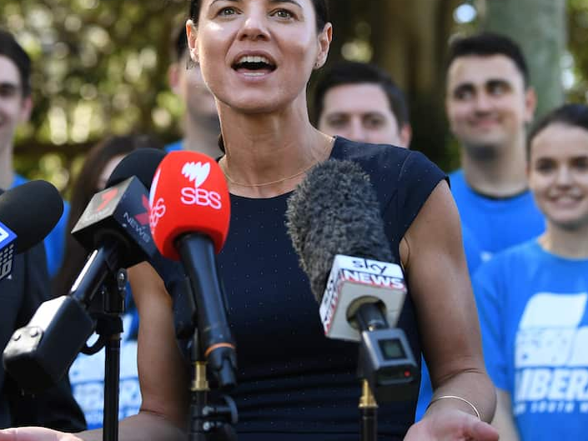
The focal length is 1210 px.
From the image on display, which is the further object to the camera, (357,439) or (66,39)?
(66,39)

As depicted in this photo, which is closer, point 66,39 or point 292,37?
point 292,37

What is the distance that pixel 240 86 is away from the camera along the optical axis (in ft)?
10.6

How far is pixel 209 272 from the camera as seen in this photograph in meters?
2.41

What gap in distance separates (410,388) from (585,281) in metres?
3.10

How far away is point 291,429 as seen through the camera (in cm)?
311

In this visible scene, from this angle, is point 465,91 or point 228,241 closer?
point 228,241

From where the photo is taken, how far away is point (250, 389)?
318 cm

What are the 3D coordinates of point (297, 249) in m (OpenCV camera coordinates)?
(0.01, 0.07, 2.74)

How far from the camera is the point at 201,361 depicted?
238 cm

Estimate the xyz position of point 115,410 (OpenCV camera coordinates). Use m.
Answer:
(-0.38, 0.40, 2.57)

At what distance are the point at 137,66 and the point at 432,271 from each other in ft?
42.1

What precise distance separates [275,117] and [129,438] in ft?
3.13

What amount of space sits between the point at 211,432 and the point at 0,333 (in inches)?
75.2

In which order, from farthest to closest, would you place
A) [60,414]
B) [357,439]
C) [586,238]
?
[586,238] > [60,414] > [357,439]

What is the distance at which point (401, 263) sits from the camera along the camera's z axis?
10.5ft

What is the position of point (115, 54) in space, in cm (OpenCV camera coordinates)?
(-221, -206, 1485)

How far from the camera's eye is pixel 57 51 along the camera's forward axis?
48.0 feet

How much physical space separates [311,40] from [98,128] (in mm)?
12781

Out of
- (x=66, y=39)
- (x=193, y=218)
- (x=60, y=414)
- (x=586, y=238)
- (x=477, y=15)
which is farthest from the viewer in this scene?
(x=66, y=39)

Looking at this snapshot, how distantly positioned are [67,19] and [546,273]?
1073 cm

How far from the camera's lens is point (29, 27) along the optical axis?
14.6 meters

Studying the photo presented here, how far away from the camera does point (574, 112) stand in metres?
5.63
